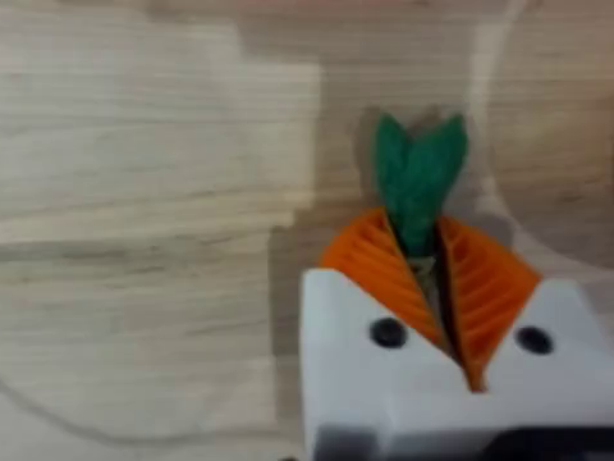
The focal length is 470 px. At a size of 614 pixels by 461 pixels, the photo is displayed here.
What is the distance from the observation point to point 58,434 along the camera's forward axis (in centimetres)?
21.6

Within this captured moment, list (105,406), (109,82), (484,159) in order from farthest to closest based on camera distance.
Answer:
(105,406) > (484,159) > (109,82)

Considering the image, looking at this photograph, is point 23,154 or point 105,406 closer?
point 23,154

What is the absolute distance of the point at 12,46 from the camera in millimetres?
167

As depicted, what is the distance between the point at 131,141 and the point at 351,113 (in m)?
0.086

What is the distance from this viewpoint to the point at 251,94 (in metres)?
0.178

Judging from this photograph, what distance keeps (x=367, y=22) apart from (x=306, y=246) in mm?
90

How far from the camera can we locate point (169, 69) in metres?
0.173

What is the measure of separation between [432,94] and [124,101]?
4.67 inches

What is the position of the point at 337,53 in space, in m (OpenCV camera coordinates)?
(0.011, -0.067, 0.176)

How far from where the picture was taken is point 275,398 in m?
0.219

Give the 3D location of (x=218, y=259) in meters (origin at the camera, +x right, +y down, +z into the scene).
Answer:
(-0.038, 0.012, 0.197)

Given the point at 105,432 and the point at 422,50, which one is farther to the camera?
the point at 105,432

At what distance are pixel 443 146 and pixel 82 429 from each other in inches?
8.10

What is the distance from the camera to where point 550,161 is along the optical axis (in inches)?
7.72

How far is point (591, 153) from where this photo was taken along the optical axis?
196mm

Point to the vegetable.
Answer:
(416,159)

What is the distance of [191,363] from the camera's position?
0.690 ft
